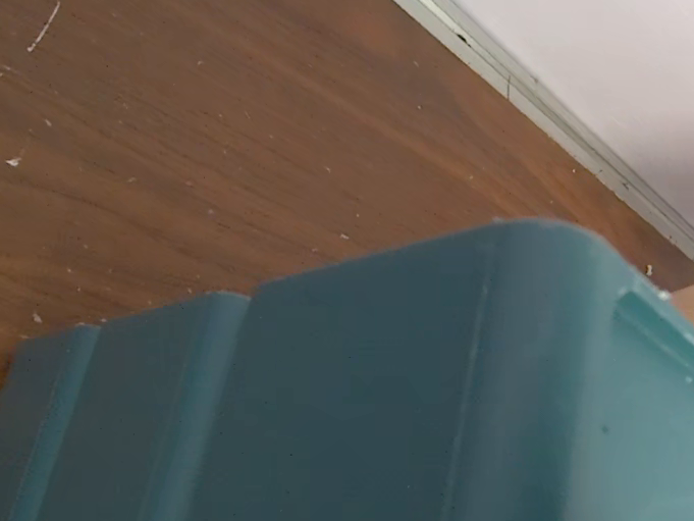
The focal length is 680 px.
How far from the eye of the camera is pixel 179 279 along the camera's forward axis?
29.7 centimetres

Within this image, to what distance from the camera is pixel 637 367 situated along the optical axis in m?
0.10

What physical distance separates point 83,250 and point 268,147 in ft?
0.33

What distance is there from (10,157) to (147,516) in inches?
6.75

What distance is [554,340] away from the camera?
0.293ft

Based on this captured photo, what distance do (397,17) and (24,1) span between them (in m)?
0.20

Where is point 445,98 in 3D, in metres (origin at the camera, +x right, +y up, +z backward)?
(0.063, 0.090, -0.424)

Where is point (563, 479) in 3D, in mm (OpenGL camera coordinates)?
(28, -26, -83)

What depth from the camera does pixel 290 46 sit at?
0.35m

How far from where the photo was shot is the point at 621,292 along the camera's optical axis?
3.88 inches

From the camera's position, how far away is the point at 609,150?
0.53m

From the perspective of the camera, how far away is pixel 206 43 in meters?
0.32

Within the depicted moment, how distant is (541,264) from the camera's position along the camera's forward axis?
95mm

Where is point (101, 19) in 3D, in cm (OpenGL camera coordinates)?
(-9.6, 8.8, -29.2)

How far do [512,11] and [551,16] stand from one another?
2.5cm

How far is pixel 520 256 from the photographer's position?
0.314 feet
